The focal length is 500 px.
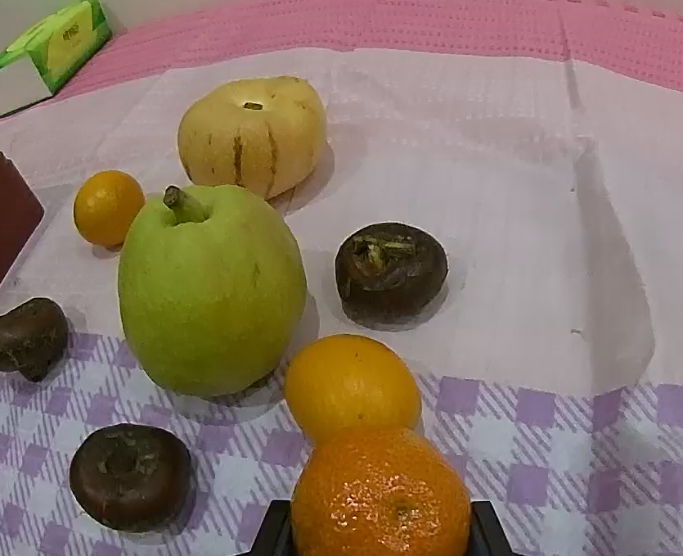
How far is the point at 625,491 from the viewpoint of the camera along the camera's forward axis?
0.115m

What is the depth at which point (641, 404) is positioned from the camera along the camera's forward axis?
0.126 m

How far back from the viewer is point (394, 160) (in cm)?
23.7

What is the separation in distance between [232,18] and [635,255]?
0.413 m

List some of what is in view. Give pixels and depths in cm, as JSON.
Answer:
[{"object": "little orange", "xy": [107, 208], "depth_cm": 21.6}, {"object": "dark brown fruit", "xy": [390, 275], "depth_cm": 16.7}, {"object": "mandarin", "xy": [379, 517], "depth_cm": 8.8}, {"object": "pale striped melon", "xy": [251, 135], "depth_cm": 19.5}, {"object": "green pear", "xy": [211, 288], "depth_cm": 13.0}, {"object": "green tissue pack", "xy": [47, 53], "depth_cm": 40.3}]

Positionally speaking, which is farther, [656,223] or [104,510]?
[656,223]

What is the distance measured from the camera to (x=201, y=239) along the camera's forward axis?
0.133m

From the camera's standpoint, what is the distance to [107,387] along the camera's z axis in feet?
0.590

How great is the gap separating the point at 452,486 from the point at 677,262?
0.480 feet

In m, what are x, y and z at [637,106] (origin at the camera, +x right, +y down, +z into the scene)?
(0.168, -0.111, 0.249)

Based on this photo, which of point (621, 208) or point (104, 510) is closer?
point (104, 510)

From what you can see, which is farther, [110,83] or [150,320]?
[110,83]

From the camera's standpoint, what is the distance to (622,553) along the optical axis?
105 mm

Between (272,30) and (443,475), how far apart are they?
388 mm

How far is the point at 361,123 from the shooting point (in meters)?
0.262

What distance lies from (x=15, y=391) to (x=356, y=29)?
32.5 cm

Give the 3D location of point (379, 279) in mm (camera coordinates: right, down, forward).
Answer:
(13, 0, 167)

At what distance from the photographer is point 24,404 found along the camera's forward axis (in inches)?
7.23
